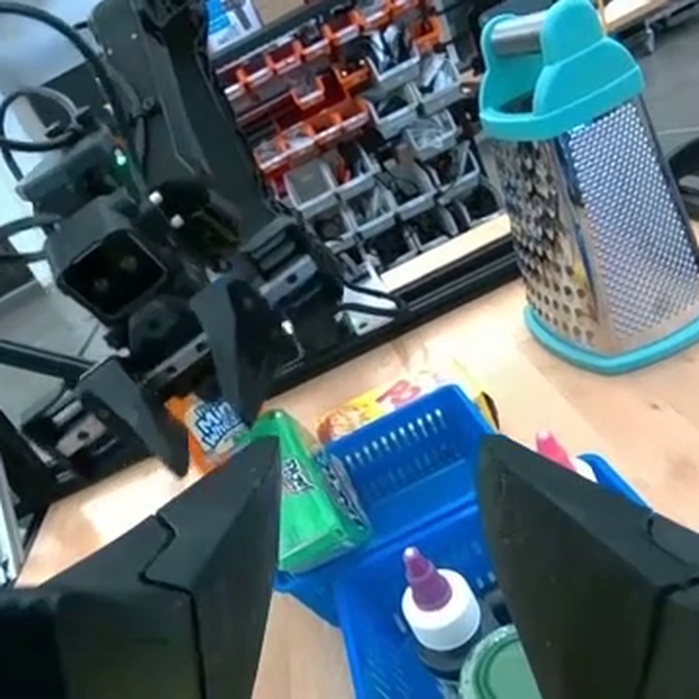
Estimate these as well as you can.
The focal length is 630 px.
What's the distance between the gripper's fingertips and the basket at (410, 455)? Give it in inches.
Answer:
13.1 inches
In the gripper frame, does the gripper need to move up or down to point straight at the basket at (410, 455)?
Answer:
down
